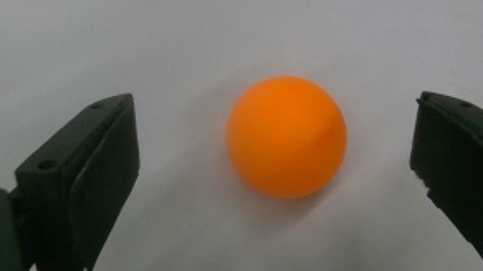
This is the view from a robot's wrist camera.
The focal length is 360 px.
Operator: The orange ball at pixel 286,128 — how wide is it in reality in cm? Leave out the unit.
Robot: 3.7
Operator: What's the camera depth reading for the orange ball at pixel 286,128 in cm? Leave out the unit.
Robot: 10.6
